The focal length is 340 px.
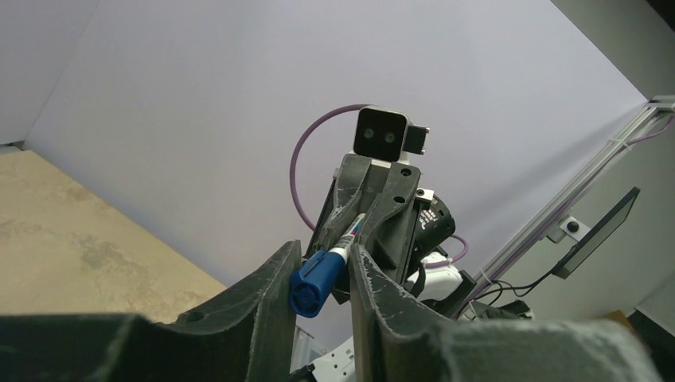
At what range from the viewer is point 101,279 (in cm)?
61.8

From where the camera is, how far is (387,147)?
0.29 metres

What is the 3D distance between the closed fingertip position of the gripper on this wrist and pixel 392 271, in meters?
0.09

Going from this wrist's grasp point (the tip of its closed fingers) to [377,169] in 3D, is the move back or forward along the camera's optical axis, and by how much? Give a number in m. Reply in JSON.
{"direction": "forward", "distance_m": 0.113}

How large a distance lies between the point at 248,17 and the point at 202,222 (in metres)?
0.47

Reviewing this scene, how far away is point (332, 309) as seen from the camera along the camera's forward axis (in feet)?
2.88

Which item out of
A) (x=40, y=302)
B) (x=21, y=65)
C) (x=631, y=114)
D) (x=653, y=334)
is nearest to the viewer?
(x=40, y=302)

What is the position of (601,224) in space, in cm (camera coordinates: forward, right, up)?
(61.8, 47.2, -5.6)

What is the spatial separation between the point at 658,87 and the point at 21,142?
3.21 m

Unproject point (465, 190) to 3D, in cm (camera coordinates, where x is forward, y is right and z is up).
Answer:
(77.2, 27.7, 0.8)

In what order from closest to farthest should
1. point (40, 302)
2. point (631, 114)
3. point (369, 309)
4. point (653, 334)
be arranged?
point (369, 309), point (40, 302), point (631, 114), point (653, 334)

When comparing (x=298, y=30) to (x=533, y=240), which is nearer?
(x=298, y=30)

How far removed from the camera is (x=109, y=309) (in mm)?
583

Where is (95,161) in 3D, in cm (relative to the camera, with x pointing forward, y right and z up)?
(78.7, -57.5, 7.5)

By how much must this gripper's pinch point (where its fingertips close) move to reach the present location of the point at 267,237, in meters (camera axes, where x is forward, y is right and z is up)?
(0.674, -0.172, -0.080)

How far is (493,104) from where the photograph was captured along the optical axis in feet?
2.37

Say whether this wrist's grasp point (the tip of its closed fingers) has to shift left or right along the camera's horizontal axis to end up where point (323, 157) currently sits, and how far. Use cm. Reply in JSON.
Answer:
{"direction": "left", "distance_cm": 3.5}

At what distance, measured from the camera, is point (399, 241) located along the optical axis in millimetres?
229

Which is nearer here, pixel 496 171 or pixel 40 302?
pixel 40 302

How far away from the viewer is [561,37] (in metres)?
0.68

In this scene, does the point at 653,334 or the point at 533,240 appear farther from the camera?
the point at 653,334

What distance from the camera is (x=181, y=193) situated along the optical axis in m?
0.80

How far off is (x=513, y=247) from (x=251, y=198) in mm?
618

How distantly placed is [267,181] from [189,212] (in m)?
0.21

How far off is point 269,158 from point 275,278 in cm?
69.5

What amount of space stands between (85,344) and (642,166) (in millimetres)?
2989

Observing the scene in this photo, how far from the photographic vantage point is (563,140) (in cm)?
73.6
